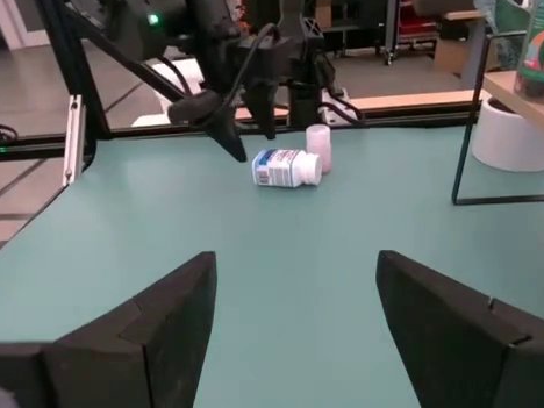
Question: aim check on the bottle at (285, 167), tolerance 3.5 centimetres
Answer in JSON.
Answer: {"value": false}

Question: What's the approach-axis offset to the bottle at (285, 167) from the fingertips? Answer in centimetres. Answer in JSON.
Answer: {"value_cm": 36.1}

